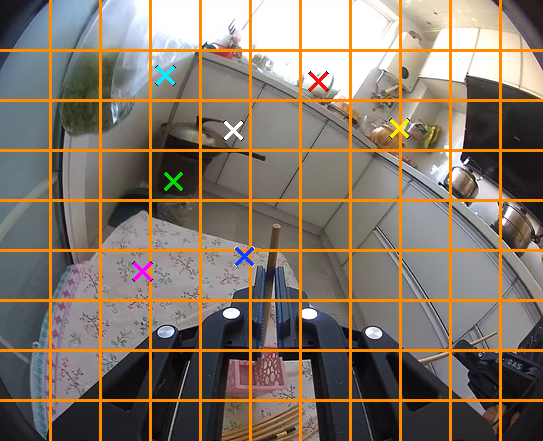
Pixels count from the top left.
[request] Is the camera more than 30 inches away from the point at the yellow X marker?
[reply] yes
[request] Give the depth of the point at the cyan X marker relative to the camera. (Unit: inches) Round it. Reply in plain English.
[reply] From the lens, the point at the cyan X marker is about 23 inches away.
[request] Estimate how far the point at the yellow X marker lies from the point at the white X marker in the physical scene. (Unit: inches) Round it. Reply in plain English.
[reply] The point at the white X marker and the point at the yellow X marker are 52 inches apart.
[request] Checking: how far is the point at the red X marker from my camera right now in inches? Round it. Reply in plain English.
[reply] The point at the red X marker lies at roughly 48 inches from the camera.
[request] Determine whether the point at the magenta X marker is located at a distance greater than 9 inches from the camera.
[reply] yes
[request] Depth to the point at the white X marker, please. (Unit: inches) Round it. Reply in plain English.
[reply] Relative to the camera, the point at the white X marker sits at a depth of 41 inches.
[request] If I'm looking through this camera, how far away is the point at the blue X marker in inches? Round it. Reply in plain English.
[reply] The camera is separated from the point at the blue X marker by 22 inches.
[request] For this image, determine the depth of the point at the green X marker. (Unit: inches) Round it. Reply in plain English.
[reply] The camera sees the point at the green X marker at a depth of 35 inches.
